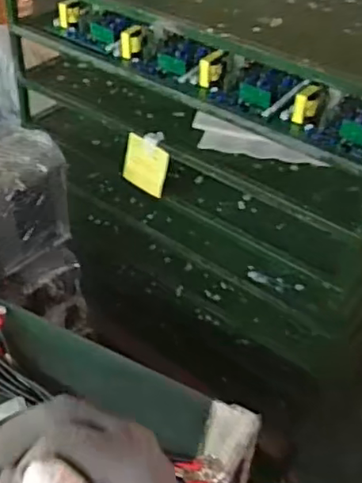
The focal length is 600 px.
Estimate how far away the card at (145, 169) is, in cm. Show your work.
Endpoints: (151, 139), (141, 190)
Actual span ~ 10.4 cm
Apparent span = sqrt((151 - 141)**2 + (190 - 139)**2) = 52 px
Distance = focal length * actual span / apparent span = 600 * 10.4 / 52 = 120.0 cm
